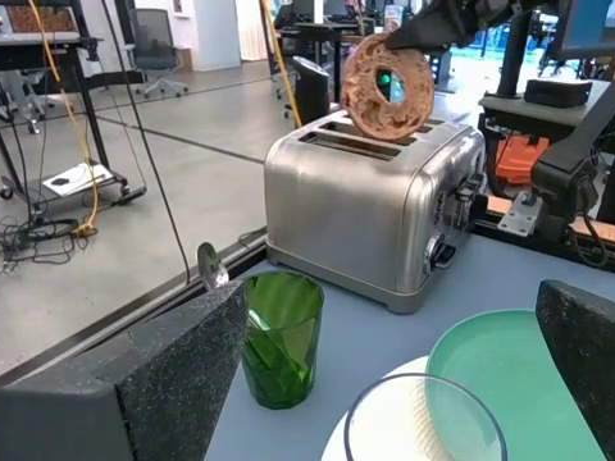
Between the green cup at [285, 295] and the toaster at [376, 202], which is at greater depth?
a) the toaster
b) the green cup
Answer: a) the toaster
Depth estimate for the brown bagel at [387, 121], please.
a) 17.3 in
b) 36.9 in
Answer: a) 17.3 in
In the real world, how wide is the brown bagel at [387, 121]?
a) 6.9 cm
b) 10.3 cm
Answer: b) 10.3 cm
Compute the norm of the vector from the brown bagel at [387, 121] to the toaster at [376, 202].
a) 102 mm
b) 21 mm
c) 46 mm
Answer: a) 102 mm
